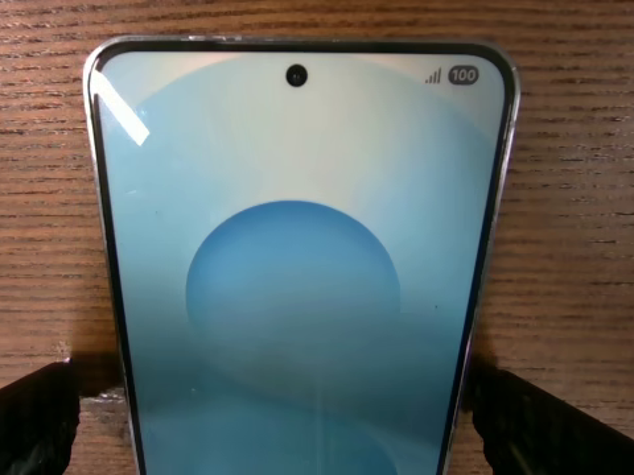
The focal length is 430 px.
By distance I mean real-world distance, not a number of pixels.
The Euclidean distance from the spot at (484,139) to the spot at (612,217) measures four centimetres.
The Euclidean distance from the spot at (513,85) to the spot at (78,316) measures ten centimetres.
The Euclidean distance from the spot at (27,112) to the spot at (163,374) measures six centimetres.
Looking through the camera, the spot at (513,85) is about seven centimetres away.
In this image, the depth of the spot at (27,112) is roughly eight centimetres.
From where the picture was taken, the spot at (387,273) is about eight centimetres away.
